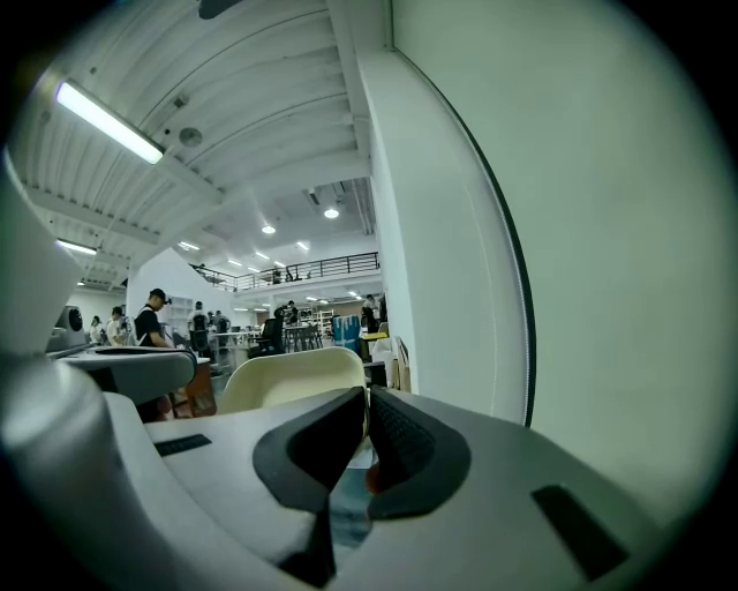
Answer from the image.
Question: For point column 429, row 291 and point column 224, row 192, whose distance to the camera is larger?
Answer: point column 224, row 192

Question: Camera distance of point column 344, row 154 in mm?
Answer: 1649

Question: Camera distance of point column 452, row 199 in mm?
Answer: 328

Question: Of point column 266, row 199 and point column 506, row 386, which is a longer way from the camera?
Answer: point column 266, row 199

